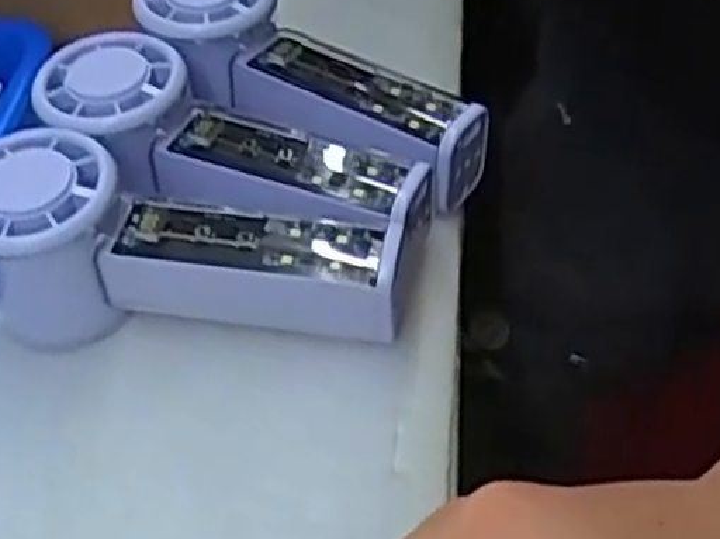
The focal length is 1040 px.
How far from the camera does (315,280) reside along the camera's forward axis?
0.33 m

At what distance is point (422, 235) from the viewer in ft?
1.22

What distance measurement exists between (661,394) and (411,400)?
32.8 centimetres

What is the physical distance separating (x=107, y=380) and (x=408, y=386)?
0.342 feet

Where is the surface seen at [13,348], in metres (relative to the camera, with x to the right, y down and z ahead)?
(-0.125, 0.028, 0.368)

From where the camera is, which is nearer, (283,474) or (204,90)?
(283,474)

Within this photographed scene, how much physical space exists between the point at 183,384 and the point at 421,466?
0.280 feet

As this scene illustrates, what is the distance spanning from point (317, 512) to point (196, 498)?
0.126 feet

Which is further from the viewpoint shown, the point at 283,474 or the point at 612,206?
the point at 612,206

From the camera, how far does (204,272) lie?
1.115ft

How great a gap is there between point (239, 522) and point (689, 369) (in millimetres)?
368

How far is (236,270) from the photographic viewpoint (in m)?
0.34

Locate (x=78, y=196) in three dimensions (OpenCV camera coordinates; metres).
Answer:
(-0.094, -0.024, 0.340)

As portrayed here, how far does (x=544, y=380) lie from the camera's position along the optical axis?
61.3 cm

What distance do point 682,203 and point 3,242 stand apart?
40.2cm

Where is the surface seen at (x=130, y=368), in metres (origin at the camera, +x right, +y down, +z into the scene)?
(-0.080, 0.034, 0.357)

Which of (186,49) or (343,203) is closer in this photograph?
(343,203)

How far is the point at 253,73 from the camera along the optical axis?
40.5cm

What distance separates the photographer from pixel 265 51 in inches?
16.09

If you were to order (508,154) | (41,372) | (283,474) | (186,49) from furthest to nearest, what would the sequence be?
(508,154) > (186,49) > (41,372) > (283,474)

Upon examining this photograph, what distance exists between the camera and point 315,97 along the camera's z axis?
15.46 inches

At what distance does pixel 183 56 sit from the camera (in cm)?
39.1

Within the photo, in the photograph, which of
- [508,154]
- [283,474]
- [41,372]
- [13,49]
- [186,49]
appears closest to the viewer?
[283,474]
